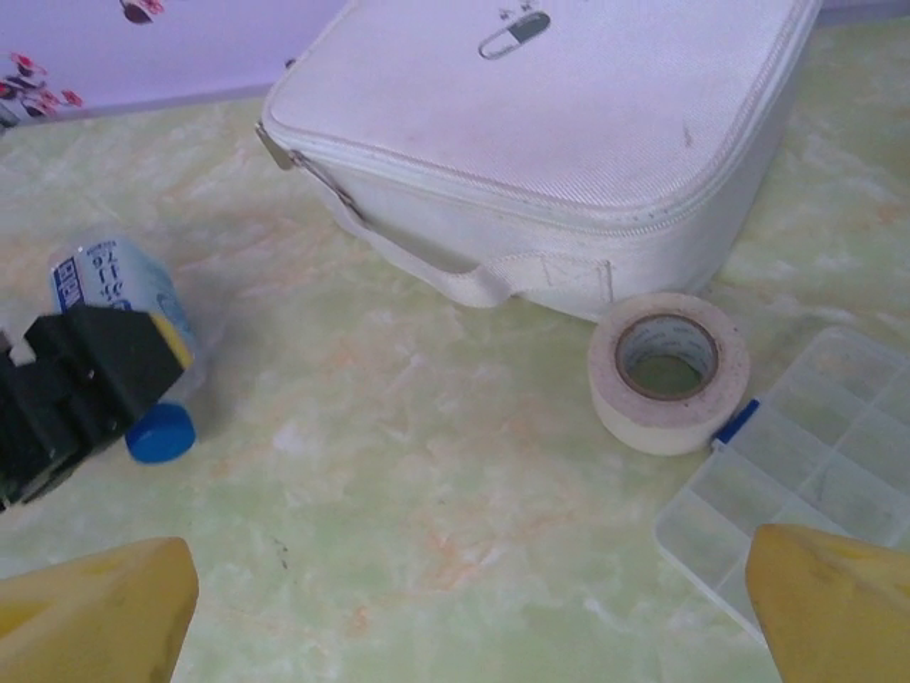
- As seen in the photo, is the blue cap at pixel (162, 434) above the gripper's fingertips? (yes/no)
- Yes.
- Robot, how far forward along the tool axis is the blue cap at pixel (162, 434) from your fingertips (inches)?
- 6.1 in from the fingertips.
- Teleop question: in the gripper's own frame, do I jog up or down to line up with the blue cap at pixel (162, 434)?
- Move the gripper down.
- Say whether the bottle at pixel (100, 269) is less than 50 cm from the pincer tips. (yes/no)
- Yes
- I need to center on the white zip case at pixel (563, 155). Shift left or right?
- Right.
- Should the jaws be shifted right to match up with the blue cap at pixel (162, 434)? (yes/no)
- No
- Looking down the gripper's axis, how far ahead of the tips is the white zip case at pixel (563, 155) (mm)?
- 174 mm forward.
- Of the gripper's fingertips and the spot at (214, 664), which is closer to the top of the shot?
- The gripper's fingertips are nearer the top of the shot than the spot at (214, 664).
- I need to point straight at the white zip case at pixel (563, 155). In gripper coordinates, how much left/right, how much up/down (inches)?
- You'd move 1.7 in right and 1.8 in up.
